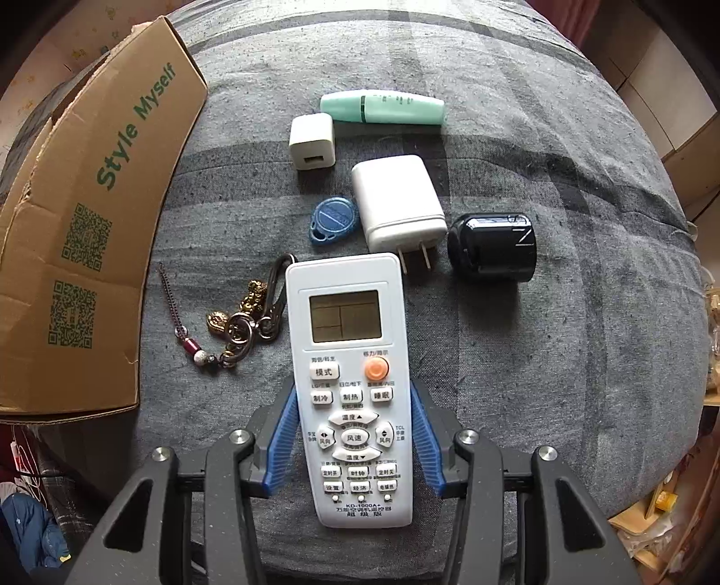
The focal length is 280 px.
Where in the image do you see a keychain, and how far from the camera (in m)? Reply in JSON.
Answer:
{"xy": [238, 319], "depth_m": 0.146}

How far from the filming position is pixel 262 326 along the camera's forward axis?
0.15 metres

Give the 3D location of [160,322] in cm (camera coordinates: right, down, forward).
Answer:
(-12.8, 0.6, 15.1)

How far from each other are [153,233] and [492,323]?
0.23 m

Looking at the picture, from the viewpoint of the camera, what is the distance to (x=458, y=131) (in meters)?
0.16

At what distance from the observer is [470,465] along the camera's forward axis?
63 mm

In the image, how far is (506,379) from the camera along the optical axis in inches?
5.18

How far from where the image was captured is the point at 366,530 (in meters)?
0.12

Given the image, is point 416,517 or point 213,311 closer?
point 416,517

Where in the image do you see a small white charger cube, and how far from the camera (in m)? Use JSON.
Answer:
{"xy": [312, 142], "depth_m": 0.142}

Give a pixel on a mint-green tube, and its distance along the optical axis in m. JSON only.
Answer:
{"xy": [383, 108], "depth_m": 0.151}

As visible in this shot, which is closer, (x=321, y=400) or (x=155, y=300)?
(x=321, y=400)

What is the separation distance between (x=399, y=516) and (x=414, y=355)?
8.1 centimetres

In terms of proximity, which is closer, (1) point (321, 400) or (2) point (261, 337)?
(1) point (321, 400)

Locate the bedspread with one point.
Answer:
[563, 135]

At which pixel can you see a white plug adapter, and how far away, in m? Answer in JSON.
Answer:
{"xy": [396, 203], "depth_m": 0.133}

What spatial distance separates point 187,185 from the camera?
0.543ft

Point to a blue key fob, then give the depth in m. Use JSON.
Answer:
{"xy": [333, 218], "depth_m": 0.152}

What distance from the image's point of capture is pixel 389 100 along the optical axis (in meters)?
0.15

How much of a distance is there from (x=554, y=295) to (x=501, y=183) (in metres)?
0.08

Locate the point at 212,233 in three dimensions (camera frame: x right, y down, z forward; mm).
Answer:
(-92, -51, 158)

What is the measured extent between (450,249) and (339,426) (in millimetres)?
102

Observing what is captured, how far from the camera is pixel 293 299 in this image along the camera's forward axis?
10.7cm
